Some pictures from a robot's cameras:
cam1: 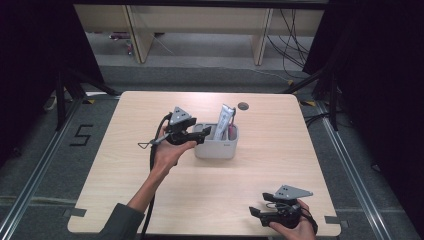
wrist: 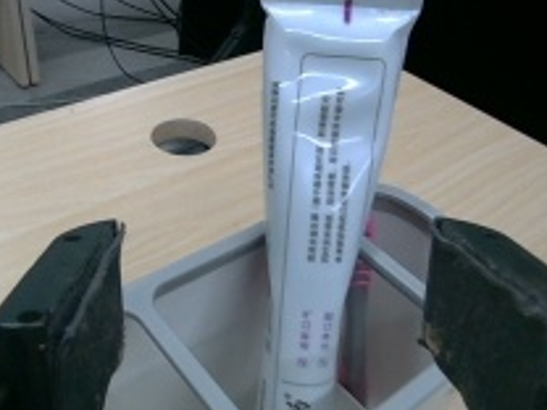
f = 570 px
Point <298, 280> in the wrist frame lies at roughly 0.179 m from the camera.
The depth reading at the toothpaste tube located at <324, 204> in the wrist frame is 0.174 m.
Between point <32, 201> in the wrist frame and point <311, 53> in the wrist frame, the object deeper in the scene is point <32, 201> in the wrist frame.
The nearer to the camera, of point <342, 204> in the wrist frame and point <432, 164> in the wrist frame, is point <342, 204> in the wrist frame.
